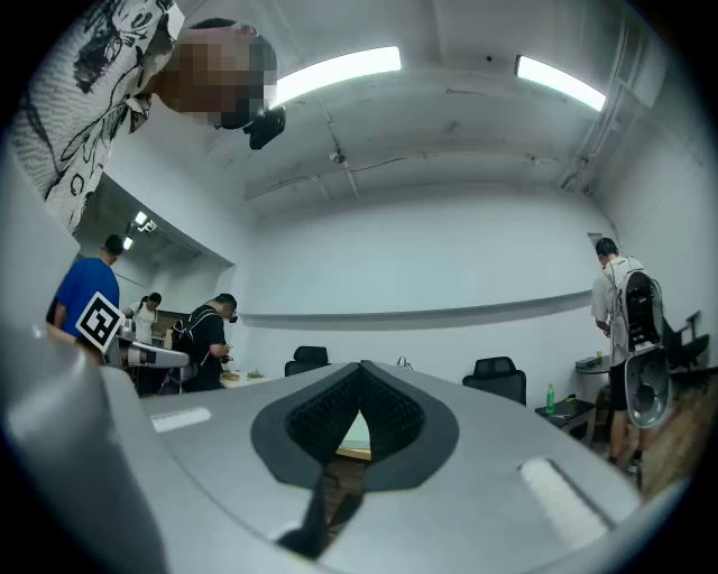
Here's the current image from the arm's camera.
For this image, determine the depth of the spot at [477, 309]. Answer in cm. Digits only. 140.9
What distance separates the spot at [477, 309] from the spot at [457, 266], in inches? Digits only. 18.2
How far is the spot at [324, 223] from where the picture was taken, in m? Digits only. 2.078
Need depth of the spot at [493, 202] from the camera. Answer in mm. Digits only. 1594
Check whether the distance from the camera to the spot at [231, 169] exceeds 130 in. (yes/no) no
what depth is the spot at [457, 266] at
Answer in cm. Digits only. 146.4
